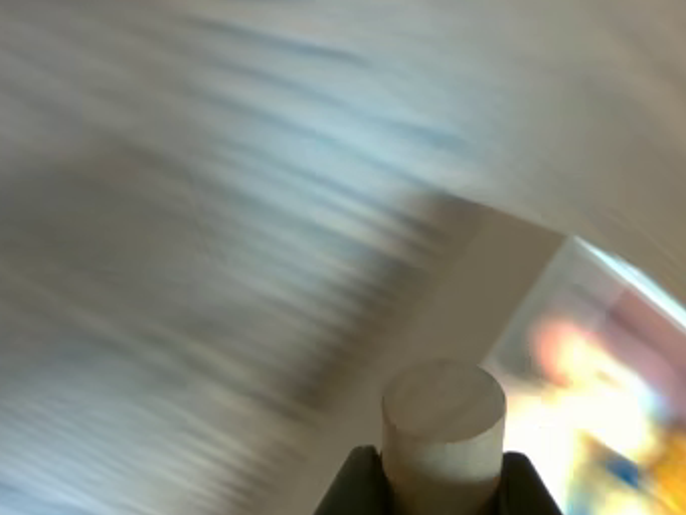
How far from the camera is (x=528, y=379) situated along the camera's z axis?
0.234m

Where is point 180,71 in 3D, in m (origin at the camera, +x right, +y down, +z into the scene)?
(-0.054, -0.063, 0.229)

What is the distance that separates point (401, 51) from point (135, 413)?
0.540 feet

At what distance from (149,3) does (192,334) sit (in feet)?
0.376

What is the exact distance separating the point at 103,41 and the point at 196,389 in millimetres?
125

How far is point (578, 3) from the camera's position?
256 millimetres

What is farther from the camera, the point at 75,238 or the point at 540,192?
the point at 540,192

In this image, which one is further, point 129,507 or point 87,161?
point 129,507

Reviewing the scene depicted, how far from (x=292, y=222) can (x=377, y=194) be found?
34 millimetres

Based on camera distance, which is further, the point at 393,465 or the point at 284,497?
the point at 284,497

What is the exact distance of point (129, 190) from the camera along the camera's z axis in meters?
0.234

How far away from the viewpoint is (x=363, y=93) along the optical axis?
24.4 centimetres

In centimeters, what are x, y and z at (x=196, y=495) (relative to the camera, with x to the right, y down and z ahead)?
(-5.5, 9.1, 26.4)

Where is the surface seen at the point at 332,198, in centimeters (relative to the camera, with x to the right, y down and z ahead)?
(-0.3, -2.2, 25.0)

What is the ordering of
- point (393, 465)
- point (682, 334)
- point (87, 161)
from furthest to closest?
point (682, 334) > point (87, 161) > point (393, 465)

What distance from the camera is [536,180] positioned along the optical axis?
268 mm

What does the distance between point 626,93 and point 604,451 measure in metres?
0.152

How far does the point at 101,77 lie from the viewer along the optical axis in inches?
8.85

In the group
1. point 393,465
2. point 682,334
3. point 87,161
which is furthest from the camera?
point 682,334

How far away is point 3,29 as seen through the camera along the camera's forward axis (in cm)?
21.6

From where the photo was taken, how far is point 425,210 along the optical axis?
260 millimetres

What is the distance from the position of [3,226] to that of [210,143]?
7.0 cm

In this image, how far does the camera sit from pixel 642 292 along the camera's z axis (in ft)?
0.855
